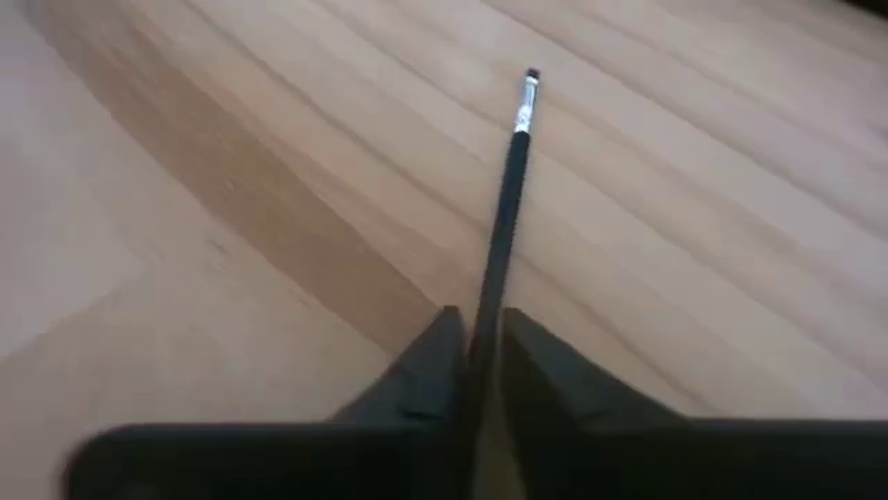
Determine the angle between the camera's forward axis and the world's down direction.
29°
